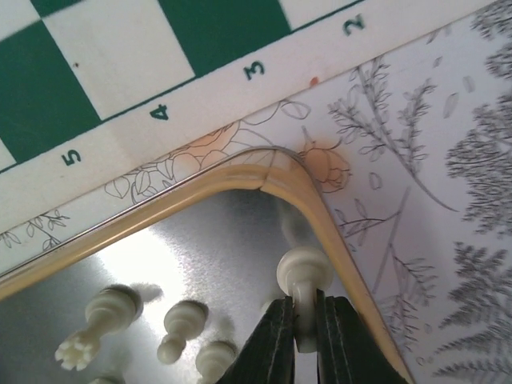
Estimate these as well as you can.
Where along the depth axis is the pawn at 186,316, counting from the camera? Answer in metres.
Maybe 0.138 metres.
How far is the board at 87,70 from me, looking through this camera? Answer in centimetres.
The depth is 11.7 centimetres.
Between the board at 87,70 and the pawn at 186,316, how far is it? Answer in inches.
Roughly 3.9 inches.
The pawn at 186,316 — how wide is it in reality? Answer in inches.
Close to 0.5 inches.
